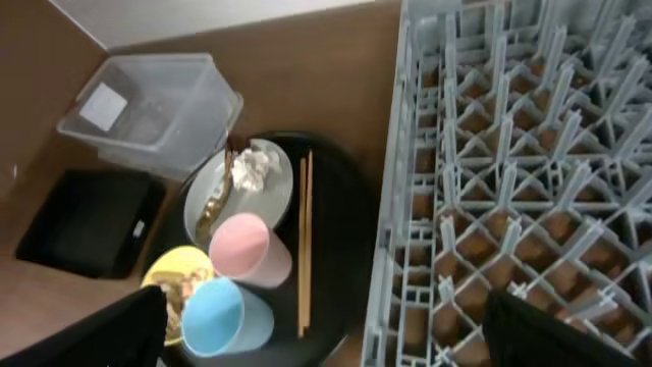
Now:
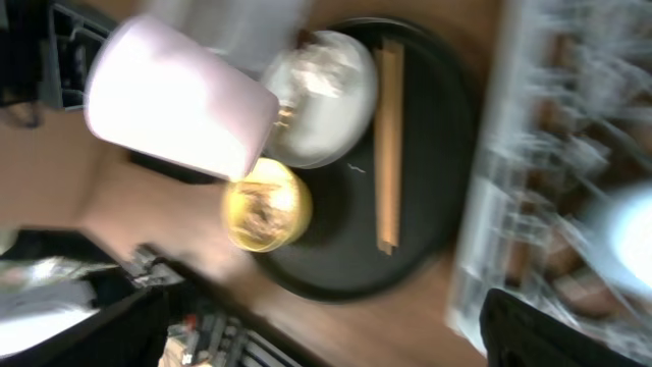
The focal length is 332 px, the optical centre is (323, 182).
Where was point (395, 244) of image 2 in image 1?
[310, 324]
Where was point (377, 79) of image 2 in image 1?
[294, 177]
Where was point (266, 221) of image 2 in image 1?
[179, 312]
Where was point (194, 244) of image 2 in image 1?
hidden
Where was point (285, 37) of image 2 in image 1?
[215, 140]
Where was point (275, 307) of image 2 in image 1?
out of view
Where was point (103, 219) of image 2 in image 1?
out of view
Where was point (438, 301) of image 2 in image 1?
out of view
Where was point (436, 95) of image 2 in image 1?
[342, 190]
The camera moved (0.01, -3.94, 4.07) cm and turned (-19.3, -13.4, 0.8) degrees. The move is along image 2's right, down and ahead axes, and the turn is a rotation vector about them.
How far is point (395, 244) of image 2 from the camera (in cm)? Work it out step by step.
Same point in image 1: (310, 324)
Lens distortion: small
Without the rotation = (310, 324) rotated by (19.3, 13.4, -0.8) degrees = (388, 205)
Shift in y = 205 - 244 = -39 px
Pixels from centre = 205 - 182 = 23 px
Depth = (focal length × move down - pixels from centre × move ahead) / shift = (332 × (-3.94) - 23 × 4.07) / (-39) = (-1308.08 - 93.61) / (-39) = -1401.69 / (-39) = 35.9 cm
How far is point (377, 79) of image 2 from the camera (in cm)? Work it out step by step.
Same point in image 1: (294, 177)
Lens distortion: small
Without the rotation = (294, 177) rotated by (19.3, 13.4, -0.8) degrees = (373, 59)
Shift in y = 59 - 79 = -20 px
Pixels from centre = 59 - 182 = -123 px
Depth = (focal length × move down - pixels from centre × move ahead) / shift = (332 × (-3.94) - (-123) × 4.07) / (-20) = (-1308.08 - (-500.61)) / (-20) = -807.47 / (-20) = 40.4 cm
